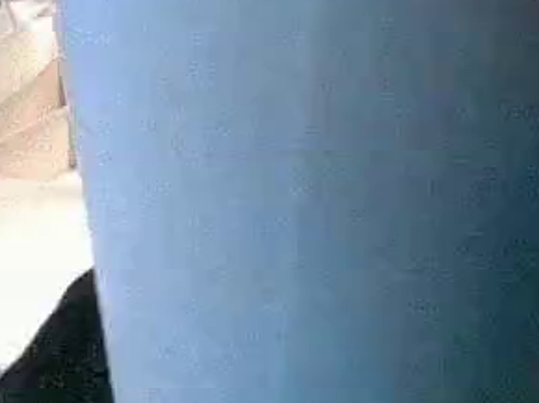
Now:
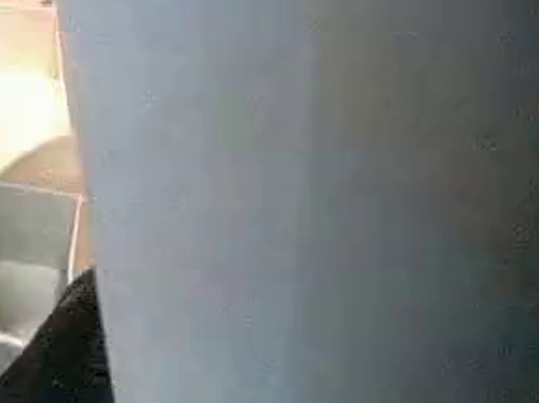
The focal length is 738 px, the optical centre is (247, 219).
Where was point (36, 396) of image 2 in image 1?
on the gripper
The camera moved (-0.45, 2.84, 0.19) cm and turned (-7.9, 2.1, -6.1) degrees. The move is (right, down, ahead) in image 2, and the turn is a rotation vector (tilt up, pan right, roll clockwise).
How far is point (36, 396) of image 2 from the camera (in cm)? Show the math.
In image 1: it moves with the camera, so can't triangulate
Depth ~ 7.9 cm
